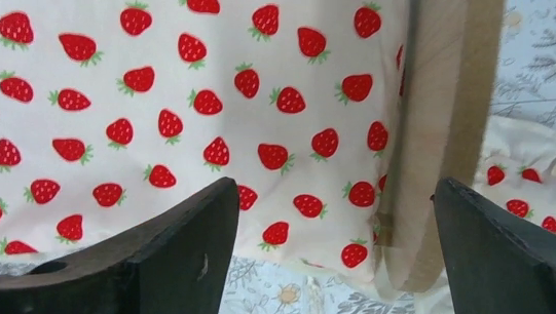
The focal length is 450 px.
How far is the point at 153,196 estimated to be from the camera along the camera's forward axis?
286 millimetres

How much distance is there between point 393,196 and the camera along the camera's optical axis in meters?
0.261

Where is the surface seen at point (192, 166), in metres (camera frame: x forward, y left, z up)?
(0.278, 0.050, -0.005)

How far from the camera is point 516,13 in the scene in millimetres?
363

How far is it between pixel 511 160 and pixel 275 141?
0.210m

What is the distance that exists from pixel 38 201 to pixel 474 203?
0.266 metres

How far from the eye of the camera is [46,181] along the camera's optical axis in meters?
0.290

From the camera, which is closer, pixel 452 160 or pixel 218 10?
pixel 452 160

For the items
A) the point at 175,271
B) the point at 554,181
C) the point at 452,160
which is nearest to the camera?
the point at 175,271

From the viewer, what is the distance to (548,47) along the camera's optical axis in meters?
0.359

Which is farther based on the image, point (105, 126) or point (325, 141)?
point (105, 126)

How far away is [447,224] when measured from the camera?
0.428ft

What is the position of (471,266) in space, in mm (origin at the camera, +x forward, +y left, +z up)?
(106, -48, -27)

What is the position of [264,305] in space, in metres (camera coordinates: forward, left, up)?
(0.416, 0.010, -0.134)

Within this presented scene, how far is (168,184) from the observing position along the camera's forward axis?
0.936 feet

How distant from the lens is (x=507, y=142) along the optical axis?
0.345m

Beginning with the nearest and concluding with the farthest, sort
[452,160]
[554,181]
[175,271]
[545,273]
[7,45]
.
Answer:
[545,273] → [175,271] → [452,160] → [7,45] → [554,181]

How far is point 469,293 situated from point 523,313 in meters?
0.035

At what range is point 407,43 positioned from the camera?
24.6cm

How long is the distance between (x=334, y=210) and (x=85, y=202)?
0.150 meters

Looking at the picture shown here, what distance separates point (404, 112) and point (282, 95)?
7.1cm

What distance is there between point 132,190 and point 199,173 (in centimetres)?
4.3

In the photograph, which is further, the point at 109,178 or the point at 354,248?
the point at 109,178
